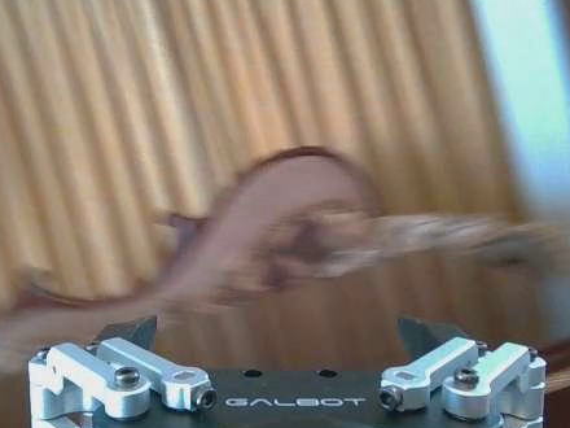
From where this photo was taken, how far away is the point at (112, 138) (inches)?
Its depth is about 95.5 in.
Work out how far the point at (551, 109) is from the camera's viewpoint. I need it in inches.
Approximately 78.3 in.
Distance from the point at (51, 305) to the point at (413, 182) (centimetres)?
About 181.6 cm apart.
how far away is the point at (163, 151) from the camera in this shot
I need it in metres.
That's 2.445 m.
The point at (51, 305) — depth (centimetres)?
Looks like 190.5 cm.
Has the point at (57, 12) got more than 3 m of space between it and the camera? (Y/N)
N
